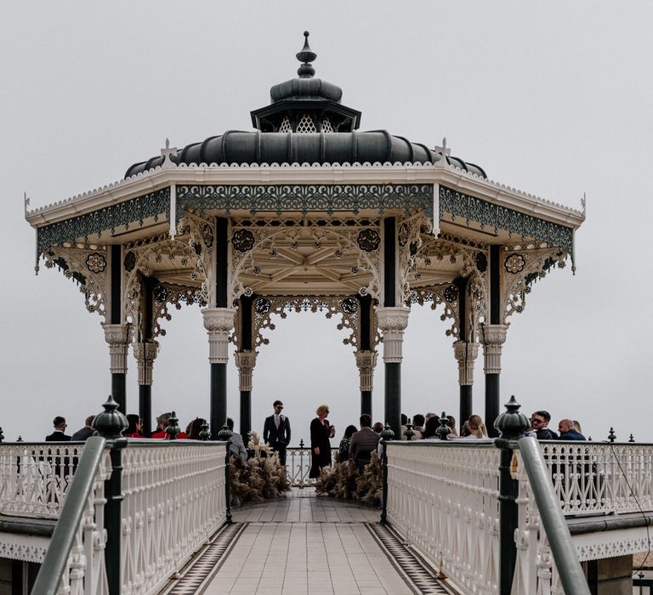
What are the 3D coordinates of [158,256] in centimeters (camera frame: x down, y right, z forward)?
(-69, -280, 1652)

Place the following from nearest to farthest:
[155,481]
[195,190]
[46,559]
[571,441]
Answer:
[46,559]
[155,481]
[571,441]
[195,190]

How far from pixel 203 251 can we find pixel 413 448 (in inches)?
202

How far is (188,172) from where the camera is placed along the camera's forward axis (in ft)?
42.2

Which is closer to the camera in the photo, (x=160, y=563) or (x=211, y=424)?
(x=160, y=563)

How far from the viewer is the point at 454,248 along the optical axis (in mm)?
15641

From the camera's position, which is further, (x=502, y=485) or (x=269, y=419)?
(x=269, y=419)

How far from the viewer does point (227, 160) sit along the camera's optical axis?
1362cm

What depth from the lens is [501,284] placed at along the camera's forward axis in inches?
626

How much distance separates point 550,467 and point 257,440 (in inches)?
320

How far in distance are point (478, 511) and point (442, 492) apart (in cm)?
168

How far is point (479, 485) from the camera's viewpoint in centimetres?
650

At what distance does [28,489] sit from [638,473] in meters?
6.23

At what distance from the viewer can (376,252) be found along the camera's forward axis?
13.9 m

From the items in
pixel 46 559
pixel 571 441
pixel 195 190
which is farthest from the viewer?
pixel 195 190

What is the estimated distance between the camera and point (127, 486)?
573cm

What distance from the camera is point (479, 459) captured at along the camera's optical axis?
6414 millimetres

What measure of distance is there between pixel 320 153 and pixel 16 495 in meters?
6.16

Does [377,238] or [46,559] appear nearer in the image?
[46,559]

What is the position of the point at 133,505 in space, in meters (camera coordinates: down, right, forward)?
(1.25, -1.16, 5.95)

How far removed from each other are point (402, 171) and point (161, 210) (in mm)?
3237

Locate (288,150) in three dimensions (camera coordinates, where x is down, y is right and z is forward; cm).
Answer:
(-201, -52, 1362)

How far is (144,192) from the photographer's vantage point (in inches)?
531
